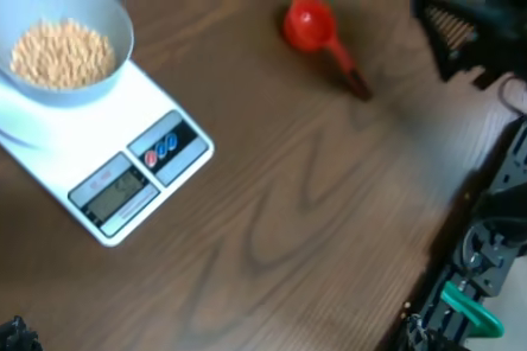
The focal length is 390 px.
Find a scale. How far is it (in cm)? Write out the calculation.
Position in the image: (113, 151)
Edge pixels: (27, 171), (133, 63)
Size in the image = √((133 - 27)² + (171 - 63)²) = 151 px
True size ≈ 15.3 cm
Depth = focal length × true size / size in the image = 390 × 15.3 / 151 = 39.5 cm
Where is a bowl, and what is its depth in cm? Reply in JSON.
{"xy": [12, 16], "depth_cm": 33.4}
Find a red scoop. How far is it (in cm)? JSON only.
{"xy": [310, 23], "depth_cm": 49.4}
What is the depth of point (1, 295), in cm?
32.5
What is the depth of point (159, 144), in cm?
38.6
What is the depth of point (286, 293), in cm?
39.5
